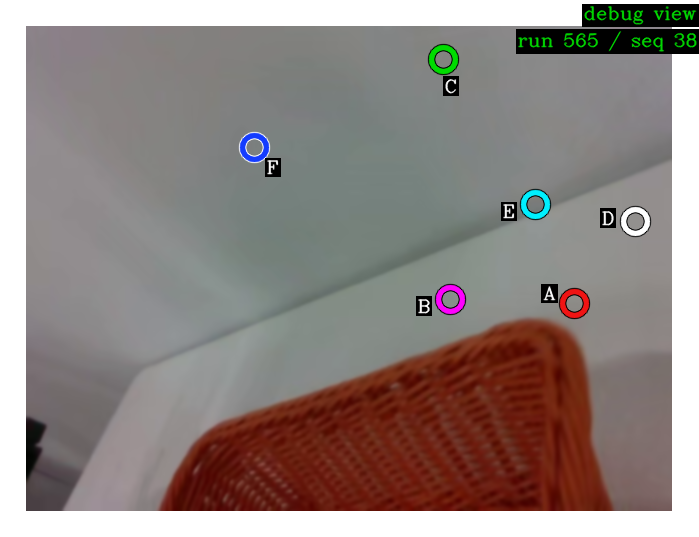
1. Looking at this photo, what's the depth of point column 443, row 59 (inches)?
About 16.1 inches
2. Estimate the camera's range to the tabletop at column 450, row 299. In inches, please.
About 19.0 inches
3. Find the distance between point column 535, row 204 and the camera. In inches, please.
About 19.3 inches
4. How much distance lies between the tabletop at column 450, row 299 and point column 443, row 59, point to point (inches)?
About 7.1 inches
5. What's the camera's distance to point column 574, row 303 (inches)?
About 15.5 inches
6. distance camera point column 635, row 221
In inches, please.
About 15.9 inches
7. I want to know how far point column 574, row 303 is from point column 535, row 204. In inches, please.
About 4.8 inches
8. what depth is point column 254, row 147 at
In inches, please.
About 19.6 inches
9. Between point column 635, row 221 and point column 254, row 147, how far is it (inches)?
About 11.4 inches
